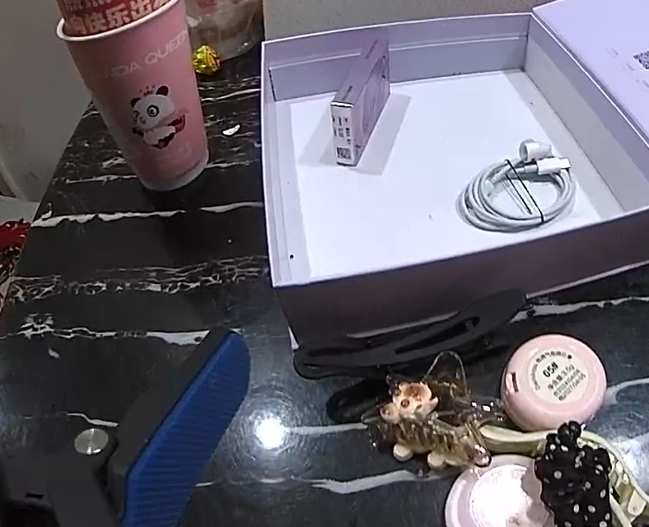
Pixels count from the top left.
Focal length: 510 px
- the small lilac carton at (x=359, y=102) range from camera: 30.7 cm.
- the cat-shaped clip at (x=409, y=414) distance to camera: 19.9 cm.
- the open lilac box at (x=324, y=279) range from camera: 21.9 cm.
